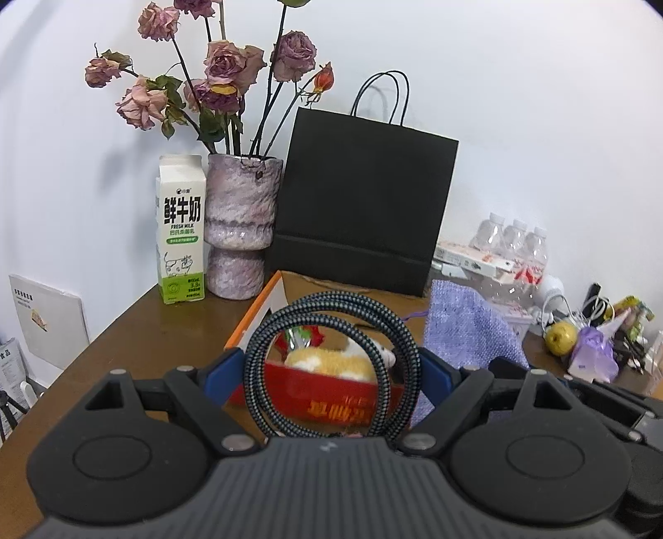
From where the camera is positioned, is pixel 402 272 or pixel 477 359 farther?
pixel 402 272

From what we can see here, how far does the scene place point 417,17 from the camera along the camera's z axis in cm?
42.4

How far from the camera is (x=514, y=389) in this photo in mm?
82

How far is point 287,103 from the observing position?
0.497 meters

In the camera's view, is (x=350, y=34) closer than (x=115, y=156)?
Yes

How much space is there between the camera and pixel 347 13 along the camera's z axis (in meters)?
0.428

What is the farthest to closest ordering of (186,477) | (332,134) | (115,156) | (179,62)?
(115,156) > (179,62) > (332,134) > (186,477)

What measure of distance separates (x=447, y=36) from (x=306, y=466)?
0.678 meters

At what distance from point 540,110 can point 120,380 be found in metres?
0.759

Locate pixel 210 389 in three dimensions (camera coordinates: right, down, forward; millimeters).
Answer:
(-45, 43, 106)

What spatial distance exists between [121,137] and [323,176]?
476 millimetres

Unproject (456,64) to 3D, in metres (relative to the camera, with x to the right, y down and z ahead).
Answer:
(0.246, -0.412, 0.458)

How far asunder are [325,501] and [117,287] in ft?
2.589

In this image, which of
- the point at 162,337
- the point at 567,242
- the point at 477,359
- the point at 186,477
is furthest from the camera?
the point at 567,242

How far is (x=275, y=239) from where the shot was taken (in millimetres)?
472

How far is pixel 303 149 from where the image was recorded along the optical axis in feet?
1.409

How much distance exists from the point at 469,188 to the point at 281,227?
1.218ft

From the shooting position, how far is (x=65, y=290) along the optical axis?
2.099ft

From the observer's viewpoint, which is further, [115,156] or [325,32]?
[115,156]

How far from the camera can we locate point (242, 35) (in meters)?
0.445

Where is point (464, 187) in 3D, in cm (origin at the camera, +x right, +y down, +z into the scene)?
(26.5, -17.4, 54.8)

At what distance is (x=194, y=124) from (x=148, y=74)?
27.8cm

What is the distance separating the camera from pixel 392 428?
0.125m
